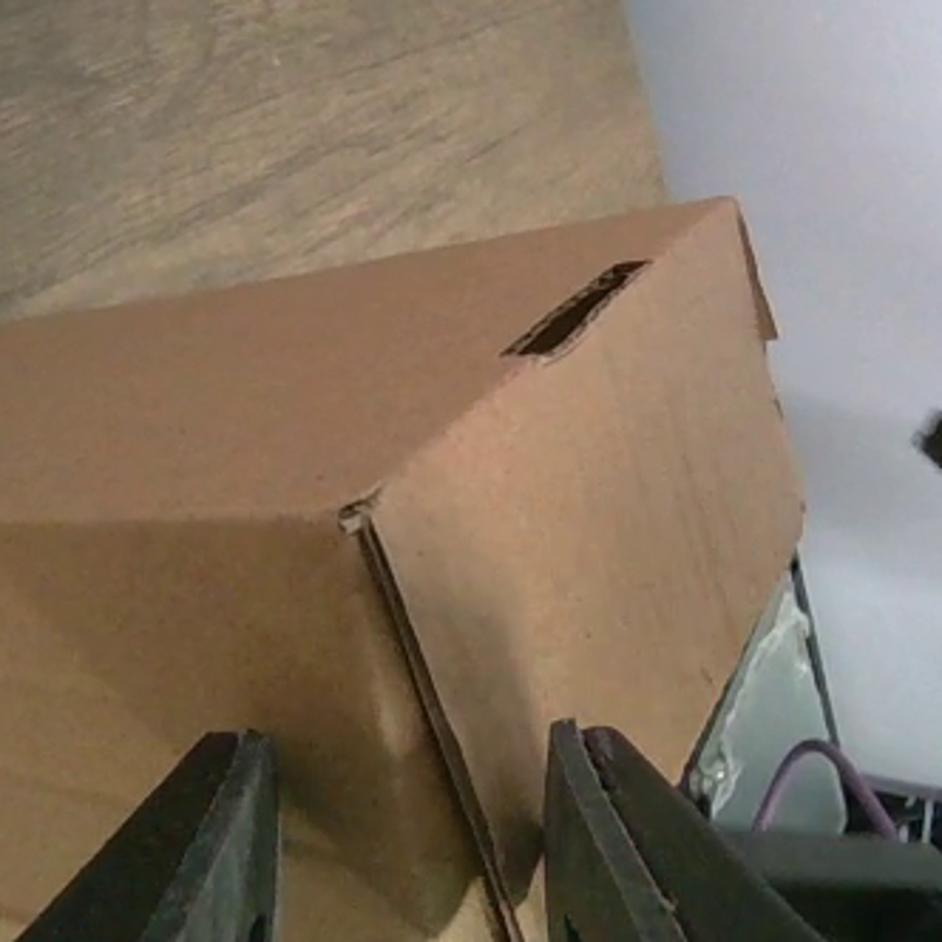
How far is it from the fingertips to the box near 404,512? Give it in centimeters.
approx. 2.6 centimeters
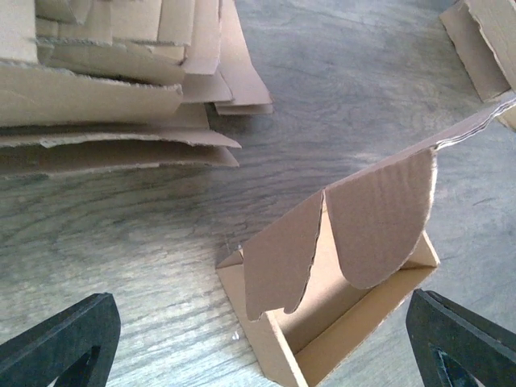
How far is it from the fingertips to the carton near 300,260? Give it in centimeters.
approx. 6.2 centimeters
